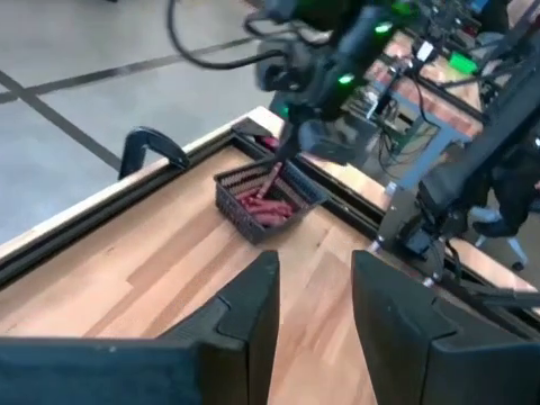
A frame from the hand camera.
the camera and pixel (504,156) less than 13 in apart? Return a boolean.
false
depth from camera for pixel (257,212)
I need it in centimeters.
around 54.7 cm
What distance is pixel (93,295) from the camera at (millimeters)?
around 384 mm
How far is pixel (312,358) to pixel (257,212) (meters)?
around 0.220 m
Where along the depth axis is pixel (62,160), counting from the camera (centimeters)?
around 164.8 cm
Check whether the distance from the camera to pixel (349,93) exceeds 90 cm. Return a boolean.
false
